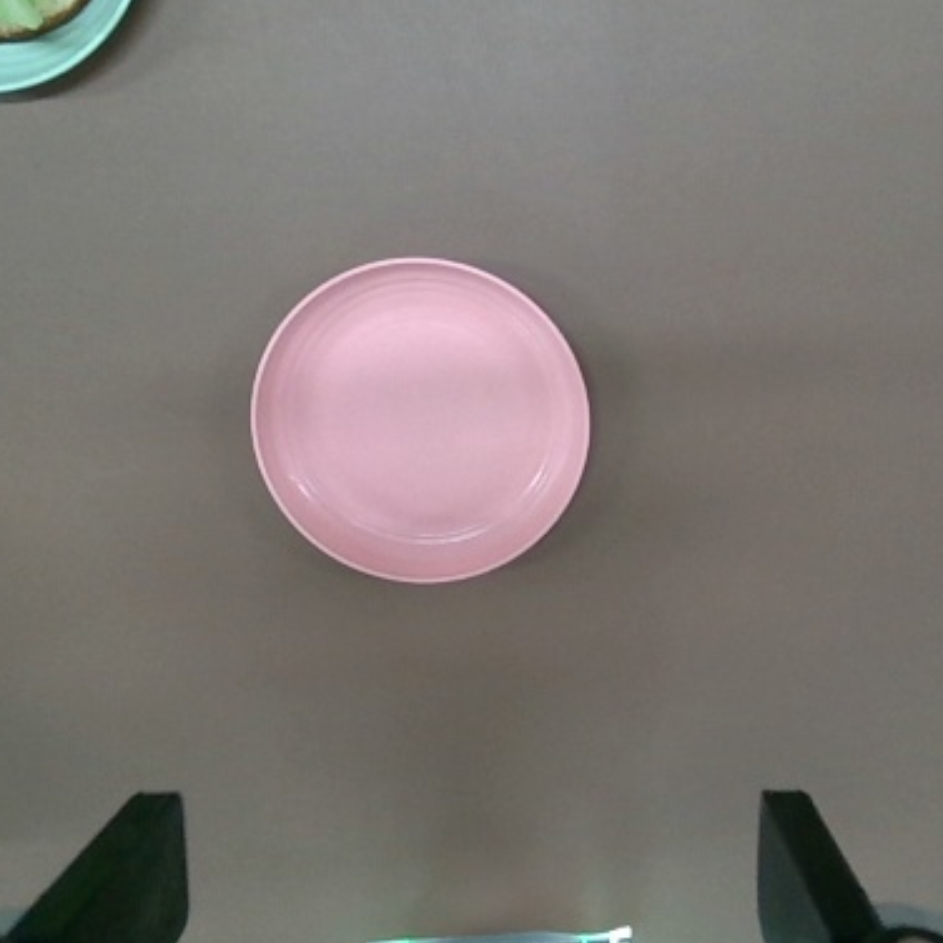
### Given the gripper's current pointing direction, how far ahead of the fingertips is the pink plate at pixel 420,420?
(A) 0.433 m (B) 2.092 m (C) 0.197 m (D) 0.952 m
(A)

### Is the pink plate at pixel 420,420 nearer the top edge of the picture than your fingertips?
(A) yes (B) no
(A)

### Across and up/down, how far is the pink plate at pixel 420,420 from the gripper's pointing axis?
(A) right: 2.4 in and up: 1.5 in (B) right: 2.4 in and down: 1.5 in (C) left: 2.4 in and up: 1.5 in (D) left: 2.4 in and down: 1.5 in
(C)

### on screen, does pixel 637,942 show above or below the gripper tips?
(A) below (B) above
(A)

